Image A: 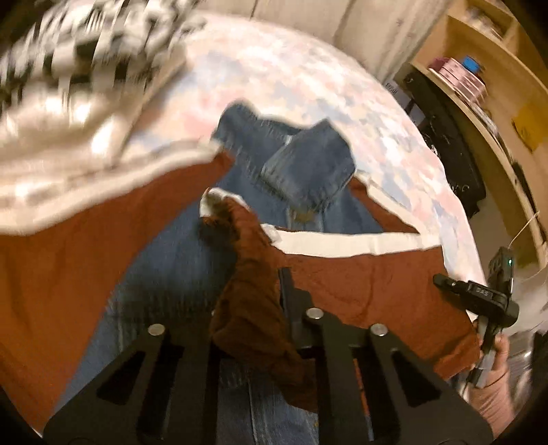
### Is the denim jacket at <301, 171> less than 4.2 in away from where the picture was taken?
no

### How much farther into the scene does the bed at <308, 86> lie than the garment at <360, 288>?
8.7 in

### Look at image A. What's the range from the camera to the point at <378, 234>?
8.9 in

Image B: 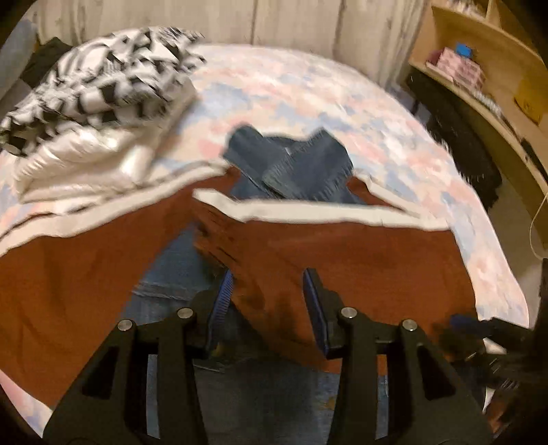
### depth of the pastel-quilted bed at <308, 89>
20.3 in

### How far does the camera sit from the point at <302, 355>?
5.8 in

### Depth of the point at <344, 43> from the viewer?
36.2 in

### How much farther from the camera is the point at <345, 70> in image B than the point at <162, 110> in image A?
24.2 in

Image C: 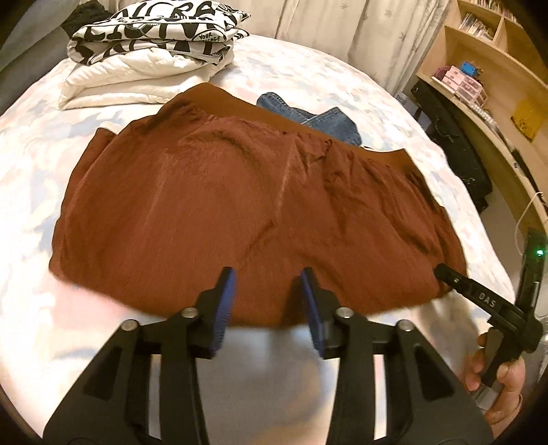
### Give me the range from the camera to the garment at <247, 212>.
6.5 in

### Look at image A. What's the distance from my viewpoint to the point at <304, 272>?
6.5 in

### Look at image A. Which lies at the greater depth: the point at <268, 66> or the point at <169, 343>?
the point at <268, 66>

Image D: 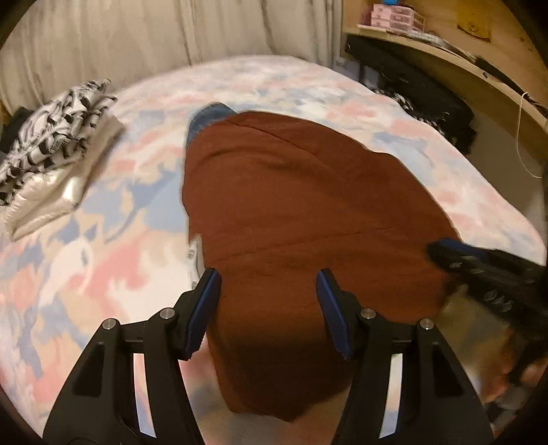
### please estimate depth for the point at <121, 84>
33.8 in

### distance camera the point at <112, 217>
9.3 in

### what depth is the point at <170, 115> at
17.5 in

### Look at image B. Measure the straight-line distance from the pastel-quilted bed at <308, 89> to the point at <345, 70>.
22.1 in

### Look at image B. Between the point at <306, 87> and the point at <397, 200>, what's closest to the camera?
the point at <397, 200>

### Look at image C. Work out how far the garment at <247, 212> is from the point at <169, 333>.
4.5 in

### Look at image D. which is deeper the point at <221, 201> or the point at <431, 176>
the point at <431, 176>

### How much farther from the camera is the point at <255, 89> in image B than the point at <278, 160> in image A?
9.0 in

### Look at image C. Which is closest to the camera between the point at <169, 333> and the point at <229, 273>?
the point at <169, 333>

